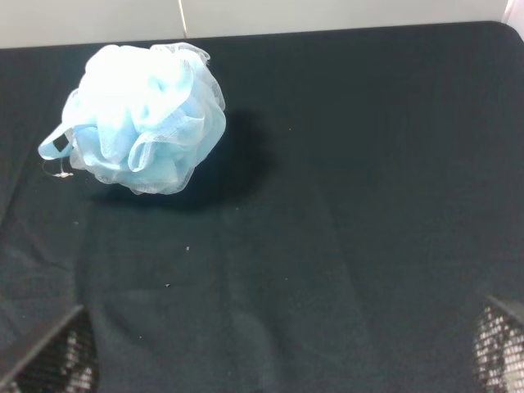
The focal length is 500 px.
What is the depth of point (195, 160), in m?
0.45
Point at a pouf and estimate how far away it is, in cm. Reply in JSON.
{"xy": [143, 117], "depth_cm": 41.0}
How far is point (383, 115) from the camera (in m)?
0.53
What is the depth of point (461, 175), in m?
0.47
